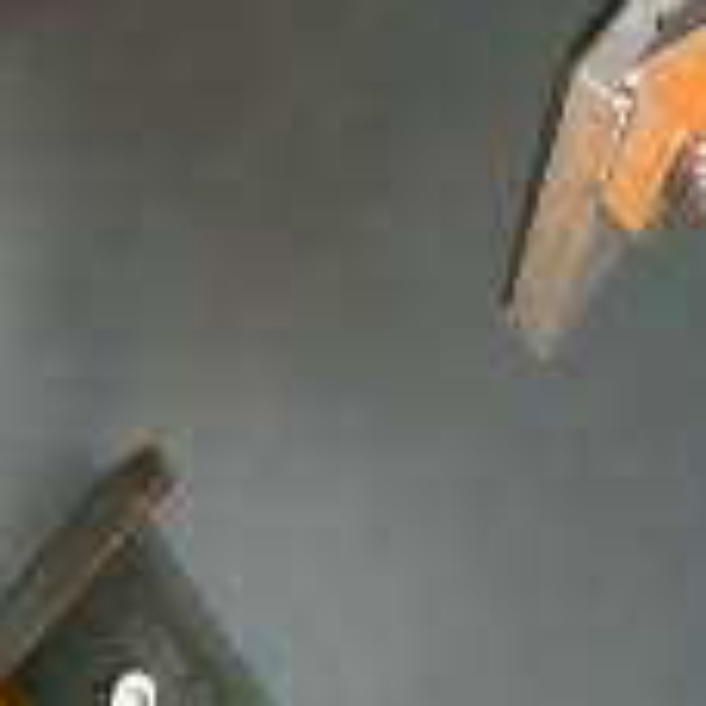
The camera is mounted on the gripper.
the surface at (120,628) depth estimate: 0.218 meters
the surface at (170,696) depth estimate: 0.220 meters
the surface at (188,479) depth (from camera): 0.233 meters
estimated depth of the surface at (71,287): 0.228 meters
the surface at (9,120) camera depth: 0.227 meters
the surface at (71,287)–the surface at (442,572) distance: 0.107 meters
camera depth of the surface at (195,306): 0.238 meters
